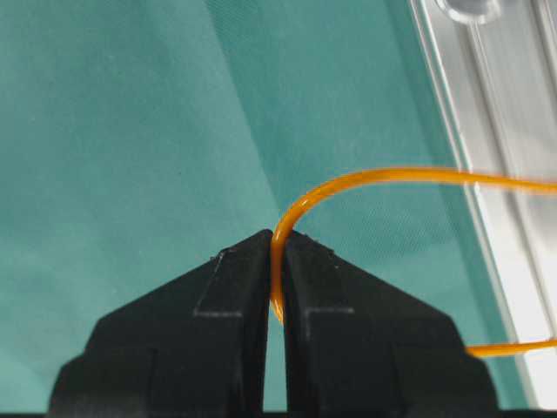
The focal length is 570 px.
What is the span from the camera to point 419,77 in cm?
26.8

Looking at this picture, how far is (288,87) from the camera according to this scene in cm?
27.5

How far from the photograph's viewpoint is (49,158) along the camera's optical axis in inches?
11.63

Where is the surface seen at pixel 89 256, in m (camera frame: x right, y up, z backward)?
(-0.101, -0.021, -0.309)

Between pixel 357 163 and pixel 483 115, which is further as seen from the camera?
pixel 357 163

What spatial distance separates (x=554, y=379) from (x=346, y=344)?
0.807 ft

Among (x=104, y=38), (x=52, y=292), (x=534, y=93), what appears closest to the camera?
(x=534, y=93)

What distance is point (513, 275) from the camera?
26.1cm

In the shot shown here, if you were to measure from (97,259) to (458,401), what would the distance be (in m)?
0.270

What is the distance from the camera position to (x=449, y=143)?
0.271 metres

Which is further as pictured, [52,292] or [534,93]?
[52,292]

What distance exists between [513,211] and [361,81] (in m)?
0.092

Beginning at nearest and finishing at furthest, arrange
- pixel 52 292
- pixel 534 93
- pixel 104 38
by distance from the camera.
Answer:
pixel 534 93
pixel 104 38
pixel 52 292

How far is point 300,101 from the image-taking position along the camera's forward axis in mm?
276

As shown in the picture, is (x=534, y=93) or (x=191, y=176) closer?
(x=534, y=93)

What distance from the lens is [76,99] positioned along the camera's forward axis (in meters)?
0.286

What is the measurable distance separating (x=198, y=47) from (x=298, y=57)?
4.8 centimetres

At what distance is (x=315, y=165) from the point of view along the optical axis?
28.4 centimetres

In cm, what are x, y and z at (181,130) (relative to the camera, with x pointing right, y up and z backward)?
(-4.7, 4.4, -28.5)

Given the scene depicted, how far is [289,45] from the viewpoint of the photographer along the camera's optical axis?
27.0 cm

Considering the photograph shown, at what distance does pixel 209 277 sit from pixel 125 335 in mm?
28

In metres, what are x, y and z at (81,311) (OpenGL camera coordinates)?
(-0.109, -0.053, -0.318)

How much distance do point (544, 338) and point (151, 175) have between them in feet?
0.688
